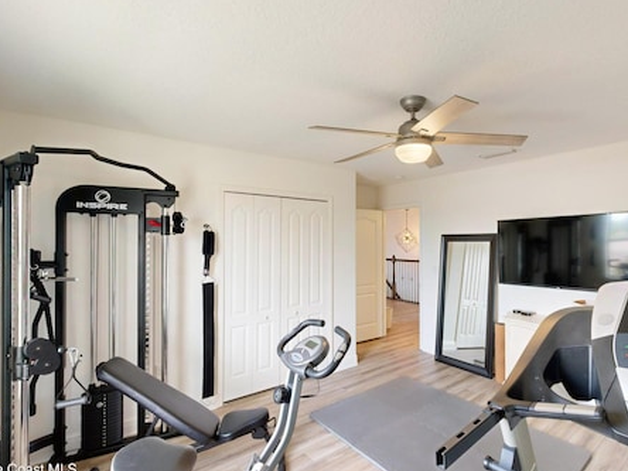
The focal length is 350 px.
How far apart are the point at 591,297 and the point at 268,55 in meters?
3.46

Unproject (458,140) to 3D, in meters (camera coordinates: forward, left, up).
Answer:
(2.12, -0.94, 0.61)

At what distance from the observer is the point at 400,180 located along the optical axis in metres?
5.07

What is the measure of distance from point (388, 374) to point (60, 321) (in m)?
3.12

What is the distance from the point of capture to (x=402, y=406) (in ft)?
10.5

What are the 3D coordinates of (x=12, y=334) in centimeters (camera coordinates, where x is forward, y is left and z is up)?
(196, 144, -48)

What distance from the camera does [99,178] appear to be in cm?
308

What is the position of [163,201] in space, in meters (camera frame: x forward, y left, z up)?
(3.05, 1.17, 0.27)

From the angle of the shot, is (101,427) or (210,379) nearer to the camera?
(101,427)

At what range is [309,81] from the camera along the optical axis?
2051 millimetres

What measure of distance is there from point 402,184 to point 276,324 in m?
2.80

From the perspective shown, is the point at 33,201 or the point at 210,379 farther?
the point at 210,379

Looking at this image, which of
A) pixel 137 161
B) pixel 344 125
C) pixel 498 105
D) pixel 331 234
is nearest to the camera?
pixel 498 105

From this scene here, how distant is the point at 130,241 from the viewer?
125 inches

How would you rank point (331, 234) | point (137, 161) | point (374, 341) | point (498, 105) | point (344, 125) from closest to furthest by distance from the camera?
1. point (498, 105)
2. point (344, 125)
3. point (137, 161)
4. point (331, 234)
5. point (374, 341)

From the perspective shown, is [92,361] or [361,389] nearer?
[92,361]

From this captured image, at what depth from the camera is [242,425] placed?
6.50 feet

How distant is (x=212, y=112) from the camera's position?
2.64 meters

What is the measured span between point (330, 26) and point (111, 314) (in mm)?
2684

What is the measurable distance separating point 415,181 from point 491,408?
4.24m

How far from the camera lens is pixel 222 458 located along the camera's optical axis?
8.70 feet

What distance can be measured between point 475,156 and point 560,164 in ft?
2.86

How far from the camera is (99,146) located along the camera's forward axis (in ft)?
10.1
